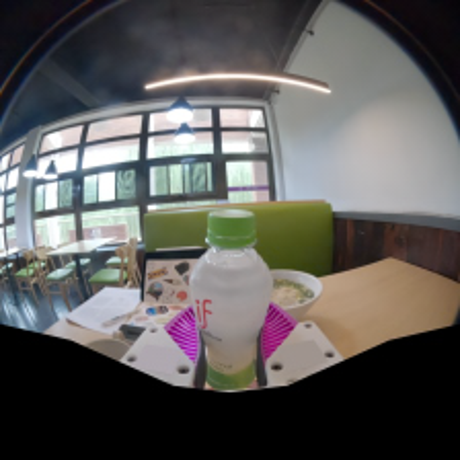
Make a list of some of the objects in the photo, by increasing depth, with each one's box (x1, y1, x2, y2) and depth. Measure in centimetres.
- white bowl: [86, 339, 129, 359]; 17.5 cm
- white bowl: [271, 269, 322, 320]; 37.8 cm
- white paper sheet: [66, 288, 140, 335]; 43.7 cm
- green booth seat: [144, 201, 333, 277]; 114.9 cm
- wooden chair: [88, 244, 129, 294]; 145.2 cm
- green booth seat: [88, 269, 127, 285]; 150.5 cm
- pendant lamp: [166, 97, 193, 123]; 156.4 cm
- green booth seat: [105, 257, 127, 267]; 205.5 cm
- pendant lamp: [175, 123, 195, 144]; 206.6 cm

